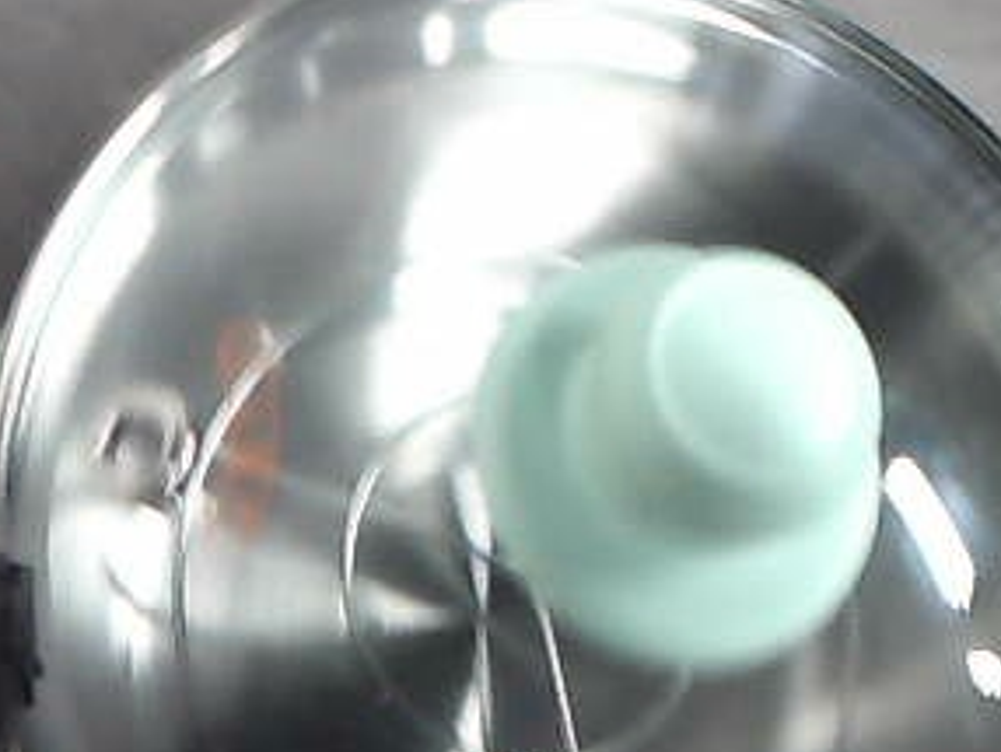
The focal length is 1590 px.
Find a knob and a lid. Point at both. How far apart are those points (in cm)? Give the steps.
Knob: at (684, 445), depth ≈ 16.2 cm
Lid: at (596, 536), depth ≈ 17.5 cm
Offset across the image ≈ 1.5 cm
Depth offset = 17.5 - 16.2 = 1.3 cm
Total distance = sqrt(offset across the image^2 + depth offset^2) = sqrt(1.5^2 + 1.3^2) = 2.0 cm
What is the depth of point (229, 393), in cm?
19.9
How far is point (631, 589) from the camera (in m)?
0.18
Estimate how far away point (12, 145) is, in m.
0.35
